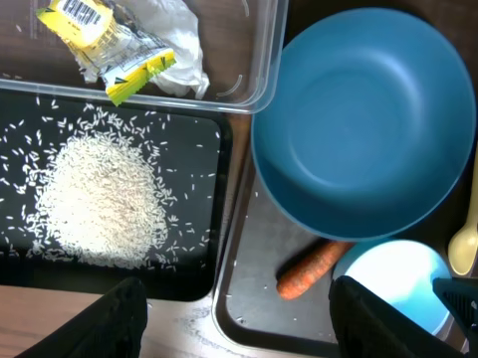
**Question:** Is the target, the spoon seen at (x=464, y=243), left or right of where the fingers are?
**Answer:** Right.

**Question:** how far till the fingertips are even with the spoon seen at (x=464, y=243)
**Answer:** Approximately 21.1 centimetres.

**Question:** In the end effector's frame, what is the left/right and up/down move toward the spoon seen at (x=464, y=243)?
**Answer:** 24.8 centimetres to the right, 14.3 centimetres down.

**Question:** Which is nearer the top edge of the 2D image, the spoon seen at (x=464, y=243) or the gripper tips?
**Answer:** The spoon seen at (x=464, y=243).

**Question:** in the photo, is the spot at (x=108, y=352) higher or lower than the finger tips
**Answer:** Lower.

